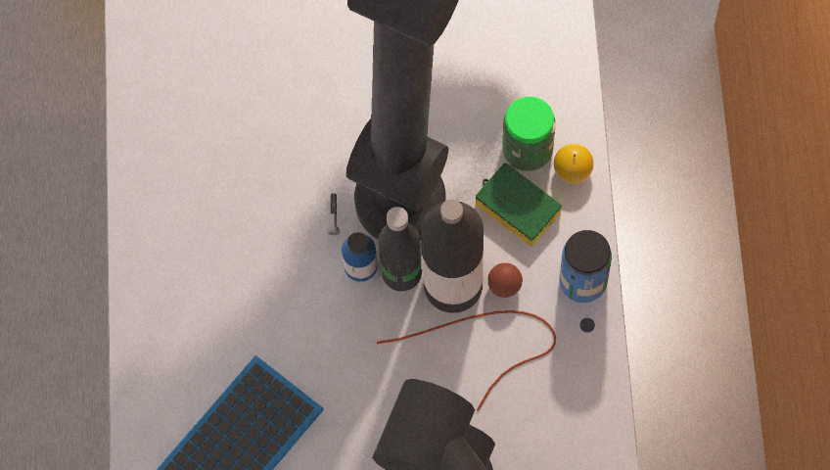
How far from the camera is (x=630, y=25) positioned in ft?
14.61

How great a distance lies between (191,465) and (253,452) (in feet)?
0.30

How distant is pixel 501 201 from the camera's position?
3351 millimetres

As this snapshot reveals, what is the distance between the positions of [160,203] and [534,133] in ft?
1.91

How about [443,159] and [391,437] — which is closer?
[391,437]

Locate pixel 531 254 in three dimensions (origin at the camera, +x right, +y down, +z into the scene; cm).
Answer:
(17.5, 2.9, 335.4)

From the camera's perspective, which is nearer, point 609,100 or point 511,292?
point 511,292

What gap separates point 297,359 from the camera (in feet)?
10.84

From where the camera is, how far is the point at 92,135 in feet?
14.42

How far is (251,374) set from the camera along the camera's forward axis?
10.772 feet

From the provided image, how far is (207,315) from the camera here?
3.33m

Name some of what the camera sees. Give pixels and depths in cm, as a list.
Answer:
- jar (585, 266): 320.7 cm

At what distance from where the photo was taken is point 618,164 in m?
4.35

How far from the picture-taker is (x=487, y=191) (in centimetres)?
335.7

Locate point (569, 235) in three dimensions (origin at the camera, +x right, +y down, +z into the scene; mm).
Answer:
(232, 1, 3364)

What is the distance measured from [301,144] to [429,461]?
0.67m

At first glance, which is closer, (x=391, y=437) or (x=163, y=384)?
(x=391, y=437)

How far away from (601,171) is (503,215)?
17.5 cm
